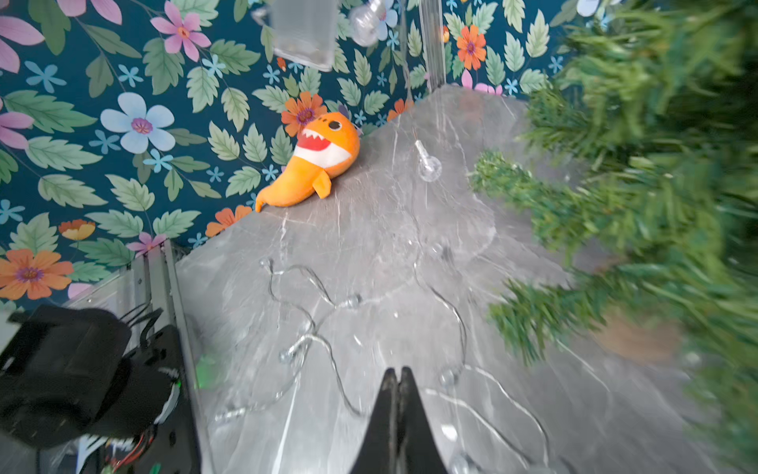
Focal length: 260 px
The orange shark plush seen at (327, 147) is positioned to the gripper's left.
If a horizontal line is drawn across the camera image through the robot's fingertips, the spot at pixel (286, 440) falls below it.
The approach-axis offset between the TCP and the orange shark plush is 413 millimetres.
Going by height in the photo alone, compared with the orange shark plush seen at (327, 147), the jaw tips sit lower.
